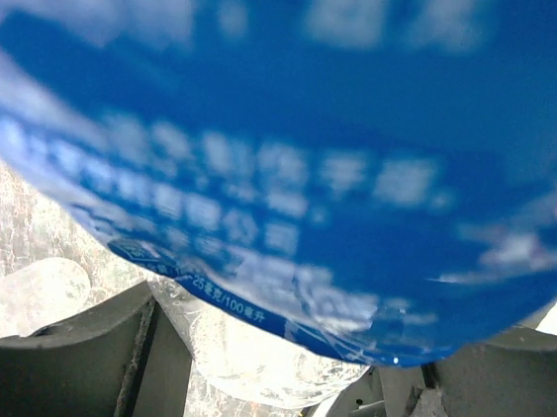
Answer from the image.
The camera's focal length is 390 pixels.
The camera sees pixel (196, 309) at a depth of 10 centimeters.
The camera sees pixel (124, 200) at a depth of 6 centimeters.
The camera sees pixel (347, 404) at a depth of 36 centimeters.
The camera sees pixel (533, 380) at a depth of 5 centimeters.
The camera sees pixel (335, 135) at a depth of 5 centimeters.
